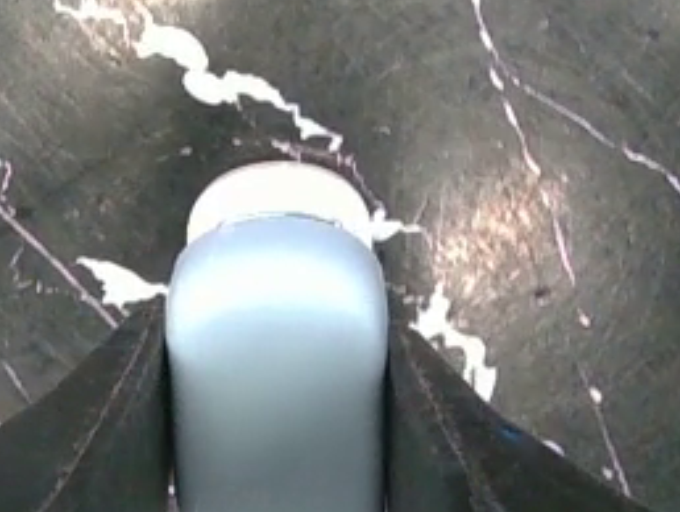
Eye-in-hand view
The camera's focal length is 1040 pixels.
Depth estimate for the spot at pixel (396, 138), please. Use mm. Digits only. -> 171
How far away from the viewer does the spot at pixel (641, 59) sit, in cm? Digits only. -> 17.0
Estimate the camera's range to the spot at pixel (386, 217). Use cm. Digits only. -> 17.5
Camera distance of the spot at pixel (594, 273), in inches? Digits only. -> 7.0
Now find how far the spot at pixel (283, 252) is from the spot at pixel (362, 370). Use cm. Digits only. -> 1.8
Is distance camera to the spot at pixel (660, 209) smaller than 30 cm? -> yes
